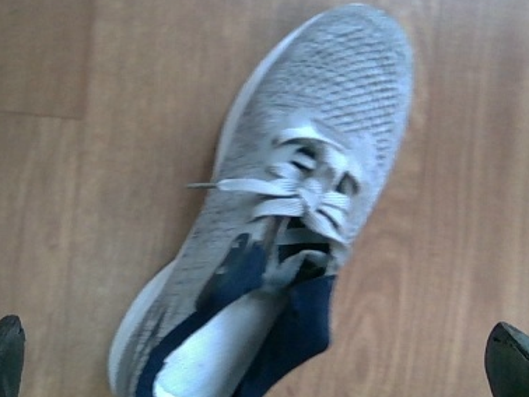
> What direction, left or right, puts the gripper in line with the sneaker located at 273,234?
Right
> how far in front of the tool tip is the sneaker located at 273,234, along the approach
0.132 m
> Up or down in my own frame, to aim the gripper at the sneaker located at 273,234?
Down
